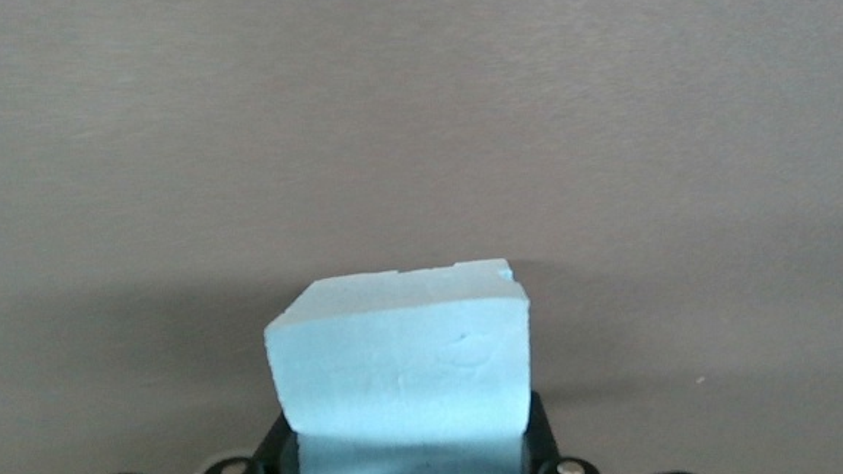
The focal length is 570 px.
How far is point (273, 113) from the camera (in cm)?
18.9
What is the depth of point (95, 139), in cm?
18.9
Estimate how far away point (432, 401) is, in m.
0.131
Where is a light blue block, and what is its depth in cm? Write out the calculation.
Pixel: (390, 358)
Opposite edges: (271, 371), (528, 346)
Size in pixels = √((528 − 271)² + (371 − 346)²) = 258 px
Real size ≈ 6.0 cm
Distance from the camera = focal length × real size ÷ size in pixels = 570 × 6.0 ÷ 258 = 13.3 cm
